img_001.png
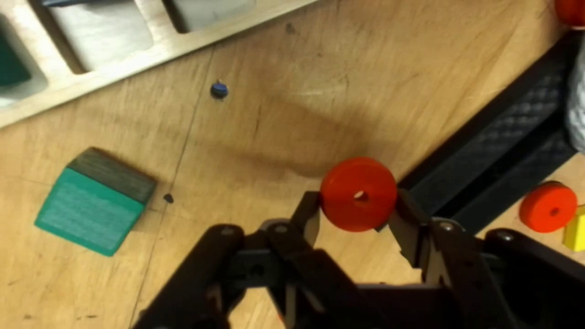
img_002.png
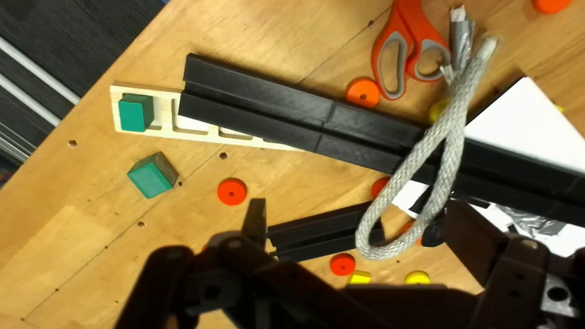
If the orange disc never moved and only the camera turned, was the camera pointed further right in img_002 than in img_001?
Yes.
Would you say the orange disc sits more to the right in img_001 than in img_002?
Yes.
